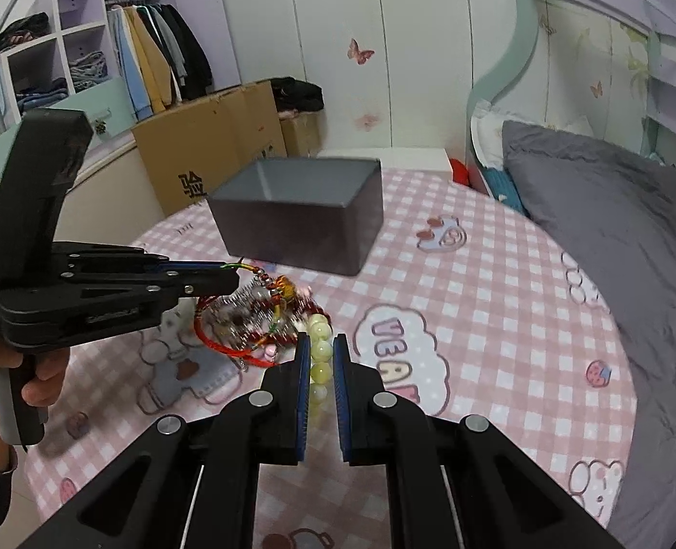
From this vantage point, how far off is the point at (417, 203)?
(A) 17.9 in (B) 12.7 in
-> (B)
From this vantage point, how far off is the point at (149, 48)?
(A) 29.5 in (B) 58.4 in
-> (A)
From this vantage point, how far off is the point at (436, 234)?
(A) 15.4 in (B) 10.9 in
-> (B)
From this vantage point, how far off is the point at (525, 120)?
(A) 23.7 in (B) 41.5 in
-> (B)
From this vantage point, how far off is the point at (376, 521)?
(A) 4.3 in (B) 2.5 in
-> (A)
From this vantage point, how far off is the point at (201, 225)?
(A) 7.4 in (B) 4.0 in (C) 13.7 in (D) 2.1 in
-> (C)
